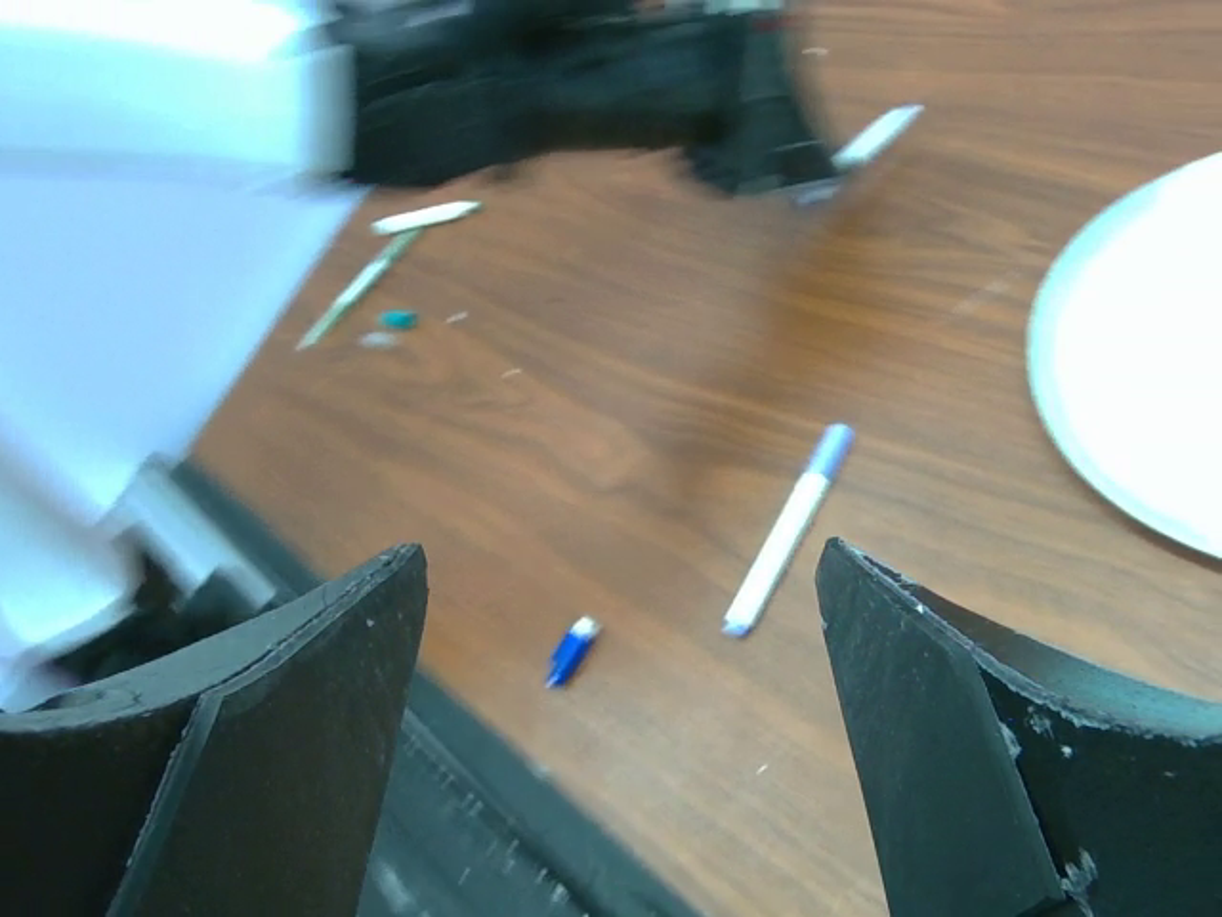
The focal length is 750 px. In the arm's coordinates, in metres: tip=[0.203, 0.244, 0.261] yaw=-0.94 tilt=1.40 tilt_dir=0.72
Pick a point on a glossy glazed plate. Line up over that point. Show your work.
Glossy glazed plate: pixel (1127, 316)
Spot straight below the gripper: (871, 737)
Gap right in the picture: about 0.149 m
Gap up in the picture: about 0.175 m
Picture right, in the arm's axes = (cos(yaw), sin(yaw)) = (cos(-0.94), sin(-0.94)) = (0.590, -0.808)
Picture up, in the arm's axes = (-sin(yaw), cos(yaw)) = (0.808, 0.590)
Move = gap right * picture right + gap up * picture up = 0.149 * (0.590, -0.808) + 0.175 * (0.808, 0.590) = (0.229, -0.017) m
Target = tip + move = (0.203, 0.244) + (0.229, -0.017) = (0.432, 0.227) m
Distance to move = sqrt(0.229^2 + (-0.017)^2) = 0.230 m
Lined up to begin with (within 0.02 m)? 0.230 >= 0.02, so no
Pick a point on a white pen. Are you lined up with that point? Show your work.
White pen: pixel (804, 501)
Spot straight below the gripper: (871, 737)
Gap right in the picture: about -0.014 m
Gap up in the picture: about 0.117 m
Picture right, in the arm's axes = (cos(yaw), sin(yaw)) = (cos(-0.94), sin(-0.94)) = (0.590, -0.808)
Picture up, in the arm's axes = (-sin(yaw), cos(yaw)) = (0.808, 0.590)
Move = gap right * picture right + gap up * picture up = -0.014 * (0.590, -0.808) + 0.117 * (0.808, 0.590) = (0.086, 0.080) m
Target = tip + move = (0.203, 0.244) + (0.086, 0.080) = (0.289, 0.324) m
Distance to move = sqrt(0.086^2 + 0.080^2) = 0.117 m
Lined up (within 0.02 m)? 0.117 >= 0.02, so no
